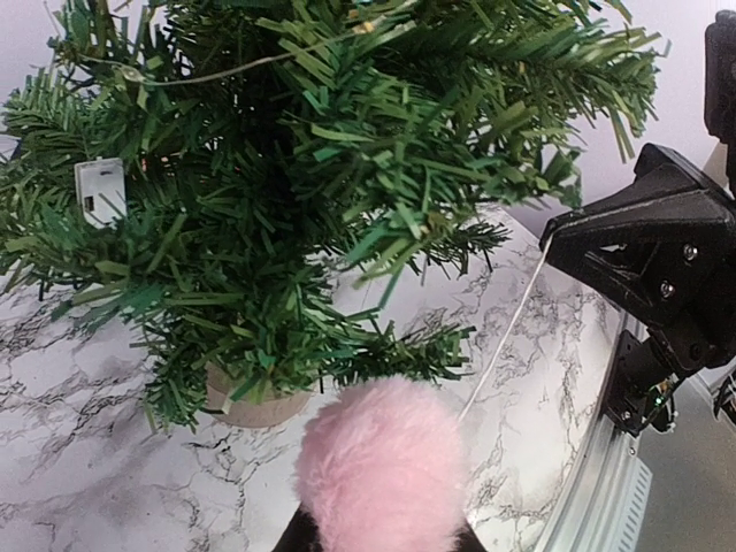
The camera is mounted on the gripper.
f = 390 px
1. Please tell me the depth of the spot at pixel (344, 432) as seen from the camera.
0.07 metres
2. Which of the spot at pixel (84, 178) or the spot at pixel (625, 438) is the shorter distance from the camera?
the spot at pixel (84, 178)
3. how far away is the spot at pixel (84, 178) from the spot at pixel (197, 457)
0.20 metres
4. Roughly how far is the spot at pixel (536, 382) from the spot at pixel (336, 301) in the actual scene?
0.23 metres
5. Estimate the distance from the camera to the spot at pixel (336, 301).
0.37 metres
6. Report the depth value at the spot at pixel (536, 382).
0.39 metres
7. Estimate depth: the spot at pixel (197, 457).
0.23 metres
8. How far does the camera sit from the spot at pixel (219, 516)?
0.21 metres
